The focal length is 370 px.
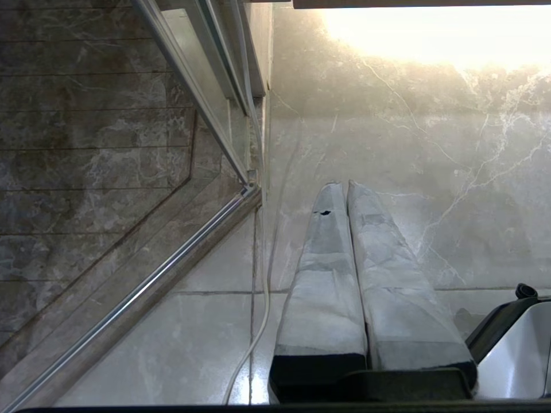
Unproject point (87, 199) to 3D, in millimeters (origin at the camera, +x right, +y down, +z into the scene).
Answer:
(-302, -11, 634)

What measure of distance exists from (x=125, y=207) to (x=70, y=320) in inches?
7.25

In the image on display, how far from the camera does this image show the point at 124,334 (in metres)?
0.58

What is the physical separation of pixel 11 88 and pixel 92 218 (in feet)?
0.98

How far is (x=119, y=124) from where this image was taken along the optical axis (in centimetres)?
67.2

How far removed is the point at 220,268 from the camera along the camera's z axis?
60.3cm

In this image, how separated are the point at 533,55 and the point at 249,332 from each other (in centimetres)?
71.1

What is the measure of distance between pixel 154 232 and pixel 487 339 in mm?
485

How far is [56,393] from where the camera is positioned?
0.56 m

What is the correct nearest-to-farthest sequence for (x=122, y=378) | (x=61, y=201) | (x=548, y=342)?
(x=548, y=342)
(x=122, y=378)
(x=61, y=201)

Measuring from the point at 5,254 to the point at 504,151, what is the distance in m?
0.83

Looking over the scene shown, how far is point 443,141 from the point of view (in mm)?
630

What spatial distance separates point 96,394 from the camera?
56.5 centimetres

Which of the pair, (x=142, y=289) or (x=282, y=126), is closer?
(x=142, y=289)

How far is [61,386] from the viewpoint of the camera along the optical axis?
1.838 feet

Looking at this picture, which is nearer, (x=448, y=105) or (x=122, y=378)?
(x=122, y=378)

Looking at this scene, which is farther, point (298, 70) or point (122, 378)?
point (298, 70)

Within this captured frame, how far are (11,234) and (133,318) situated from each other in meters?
0.24

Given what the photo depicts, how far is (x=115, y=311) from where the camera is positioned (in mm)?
564

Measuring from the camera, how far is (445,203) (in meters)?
0.60

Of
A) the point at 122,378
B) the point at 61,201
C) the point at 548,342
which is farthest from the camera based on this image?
the point at 61,201

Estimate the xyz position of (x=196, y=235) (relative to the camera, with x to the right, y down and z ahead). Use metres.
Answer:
(-0.121, 0.044, 0.587)

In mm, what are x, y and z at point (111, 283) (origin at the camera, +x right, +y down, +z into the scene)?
(-243, 115, 581)
